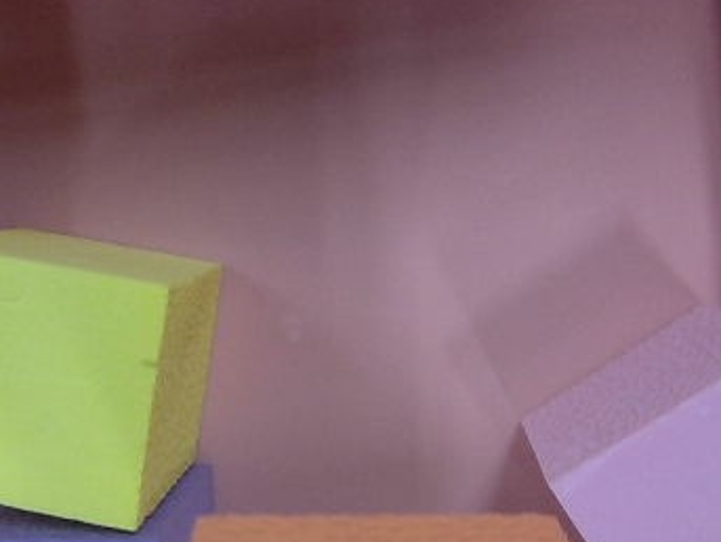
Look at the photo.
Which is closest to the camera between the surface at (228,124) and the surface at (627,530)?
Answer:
The surface at (627,530).
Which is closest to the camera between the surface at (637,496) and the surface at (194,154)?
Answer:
The surface at (637,496).
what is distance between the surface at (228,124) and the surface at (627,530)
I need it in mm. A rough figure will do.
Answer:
149 mm.
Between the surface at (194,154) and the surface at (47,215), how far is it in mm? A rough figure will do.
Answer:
47 mm.
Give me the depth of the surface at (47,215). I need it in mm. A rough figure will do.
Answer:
278 mm.
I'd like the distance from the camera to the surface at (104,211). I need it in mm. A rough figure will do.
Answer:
277 mm.
